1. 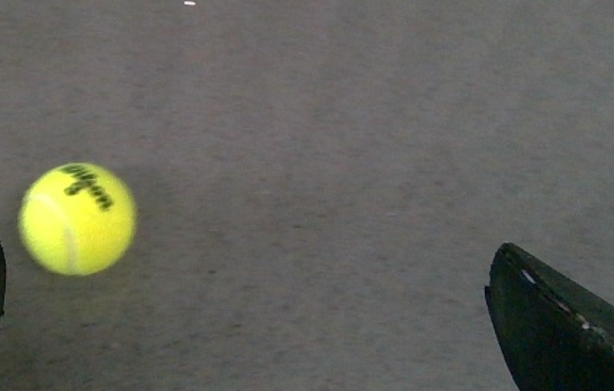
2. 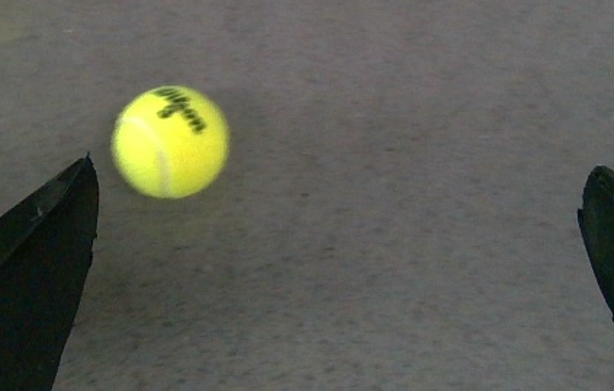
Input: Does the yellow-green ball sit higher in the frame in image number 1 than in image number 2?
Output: no
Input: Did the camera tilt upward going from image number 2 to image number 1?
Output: yes
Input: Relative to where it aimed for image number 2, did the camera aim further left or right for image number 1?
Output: right
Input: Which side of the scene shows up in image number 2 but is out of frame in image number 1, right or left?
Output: left
